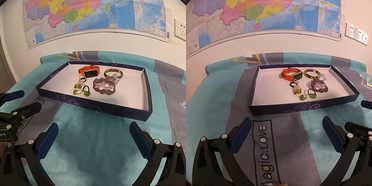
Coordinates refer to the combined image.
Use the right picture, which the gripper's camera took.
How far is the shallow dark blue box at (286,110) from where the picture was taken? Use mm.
178 mm.
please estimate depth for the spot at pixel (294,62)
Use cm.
38.7 cm.
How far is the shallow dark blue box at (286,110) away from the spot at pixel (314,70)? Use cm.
22.1 cm.
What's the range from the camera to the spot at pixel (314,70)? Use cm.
31.3 cm.
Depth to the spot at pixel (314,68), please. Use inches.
12.5 in.
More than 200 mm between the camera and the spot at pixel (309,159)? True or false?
False.
